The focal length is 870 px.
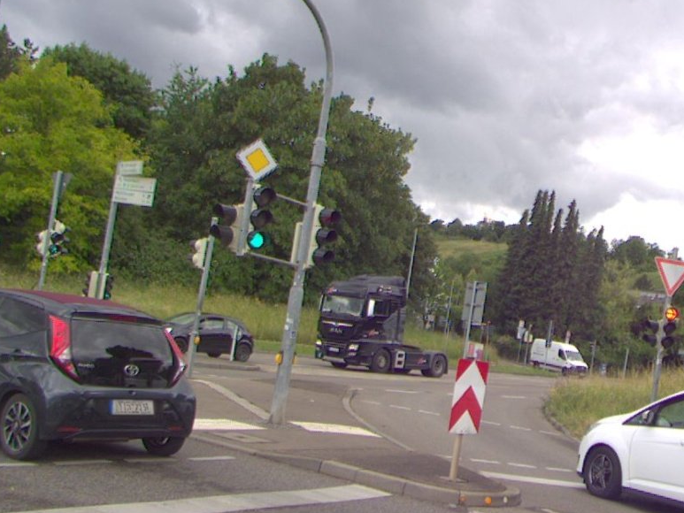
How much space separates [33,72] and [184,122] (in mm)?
14456

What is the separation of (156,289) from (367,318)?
2106cm

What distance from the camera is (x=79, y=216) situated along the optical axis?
50.9 meters

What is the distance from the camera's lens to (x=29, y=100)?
52.3m

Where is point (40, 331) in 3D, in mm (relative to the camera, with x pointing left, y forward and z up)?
(2750, 8926, -705)

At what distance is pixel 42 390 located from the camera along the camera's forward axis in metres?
8.01

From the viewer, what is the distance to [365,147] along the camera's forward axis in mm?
62070

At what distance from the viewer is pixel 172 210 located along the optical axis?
194 feet

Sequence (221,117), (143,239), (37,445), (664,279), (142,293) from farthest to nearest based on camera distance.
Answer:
(221,117)
(143,239)
(142,293)
(664,279)
(37,445)

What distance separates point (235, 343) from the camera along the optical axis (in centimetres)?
2743

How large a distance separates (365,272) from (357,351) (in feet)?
95.4

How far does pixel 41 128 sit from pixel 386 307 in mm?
27790

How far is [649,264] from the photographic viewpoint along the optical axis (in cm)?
1716

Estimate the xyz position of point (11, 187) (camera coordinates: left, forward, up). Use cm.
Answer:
(1674, 5080, 322)

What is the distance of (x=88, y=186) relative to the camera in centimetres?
5167

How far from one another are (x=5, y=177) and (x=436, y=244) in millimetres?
33866

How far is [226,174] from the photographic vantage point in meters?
58.6

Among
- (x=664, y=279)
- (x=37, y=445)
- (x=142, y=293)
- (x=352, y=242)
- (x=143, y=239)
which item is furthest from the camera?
(x=352, y=242)

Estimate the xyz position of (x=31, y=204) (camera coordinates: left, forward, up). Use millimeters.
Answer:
(16787, 53928, 2546)

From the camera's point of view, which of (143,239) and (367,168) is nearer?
(143,239)

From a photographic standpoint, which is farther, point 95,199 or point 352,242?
point 352,242

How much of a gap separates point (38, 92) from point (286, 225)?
1500cm

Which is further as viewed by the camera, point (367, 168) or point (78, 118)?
point (367, 168)
